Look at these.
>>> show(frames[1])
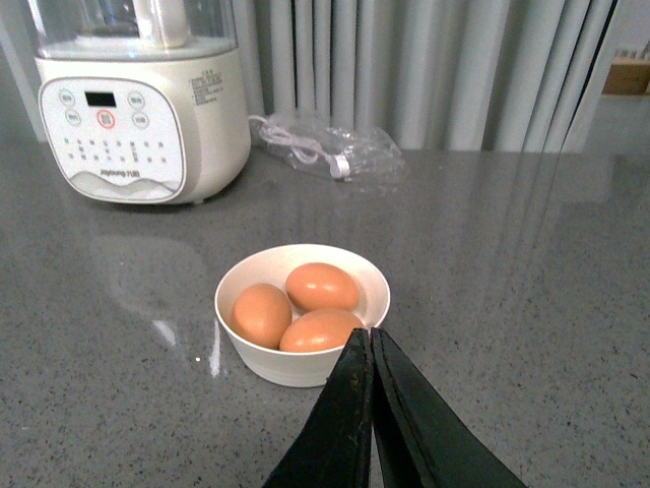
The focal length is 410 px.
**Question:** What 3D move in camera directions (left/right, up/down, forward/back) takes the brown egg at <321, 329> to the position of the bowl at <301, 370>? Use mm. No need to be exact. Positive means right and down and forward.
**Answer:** (-12, 23, -8)

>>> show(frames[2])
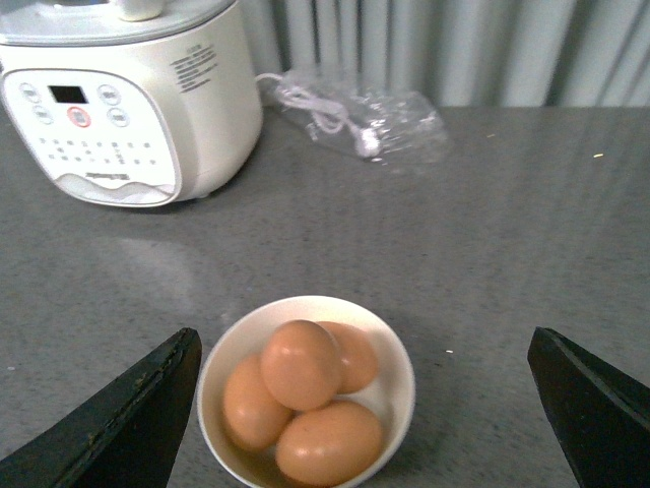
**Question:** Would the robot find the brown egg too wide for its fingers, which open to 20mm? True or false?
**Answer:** true

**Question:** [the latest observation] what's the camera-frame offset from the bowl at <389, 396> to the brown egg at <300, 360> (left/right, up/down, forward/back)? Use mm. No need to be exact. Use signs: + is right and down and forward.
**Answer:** (-49, -32, -39)

